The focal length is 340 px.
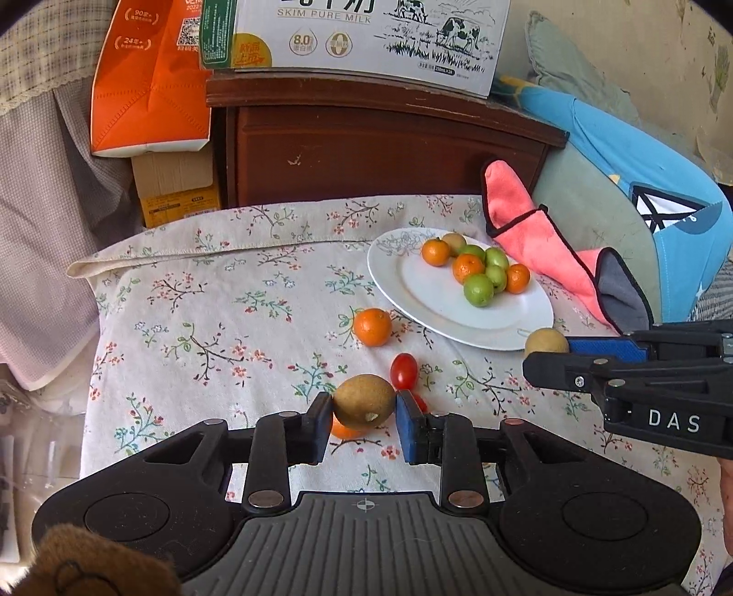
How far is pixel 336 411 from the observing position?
0.14 metres

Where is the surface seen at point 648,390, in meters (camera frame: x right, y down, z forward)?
(0.093, 0.024, 0.083)

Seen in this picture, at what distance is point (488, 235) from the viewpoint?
1.472 ft

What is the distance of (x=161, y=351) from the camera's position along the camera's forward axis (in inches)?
9.02

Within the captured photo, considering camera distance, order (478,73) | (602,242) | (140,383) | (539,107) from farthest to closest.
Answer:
(539,107), (602,242), (478,73), (140,383)

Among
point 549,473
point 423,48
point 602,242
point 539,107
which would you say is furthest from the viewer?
point 539,107

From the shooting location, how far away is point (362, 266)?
1.137 ft

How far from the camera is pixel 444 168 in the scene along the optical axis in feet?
1.34

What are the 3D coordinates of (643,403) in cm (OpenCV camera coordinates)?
(9.1, 2.8, 8.3)

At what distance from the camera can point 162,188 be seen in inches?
15.93

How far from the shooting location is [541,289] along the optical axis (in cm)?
35.8

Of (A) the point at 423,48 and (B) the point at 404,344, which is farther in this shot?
(A) the point at 423,48

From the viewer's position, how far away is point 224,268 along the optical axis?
1.025 feet

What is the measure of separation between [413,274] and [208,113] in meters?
0.32

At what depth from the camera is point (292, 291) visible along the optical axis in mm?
301

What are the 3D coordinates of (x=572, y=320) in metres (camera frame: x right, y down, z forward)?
(0.242, 0.003, 0.352)

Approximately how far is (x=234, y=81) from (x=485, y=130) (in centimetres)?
30.9

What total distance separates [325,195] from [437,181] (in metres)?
0.15

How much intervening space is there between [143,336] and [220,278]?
95 mm

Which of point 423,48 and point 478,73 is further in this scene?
point 478,73

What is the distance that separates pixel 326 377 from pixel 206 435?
158mm

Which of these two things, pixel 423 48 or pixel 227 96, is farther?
pixel 423 48

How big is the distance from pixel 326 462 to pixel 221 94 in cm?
32.5
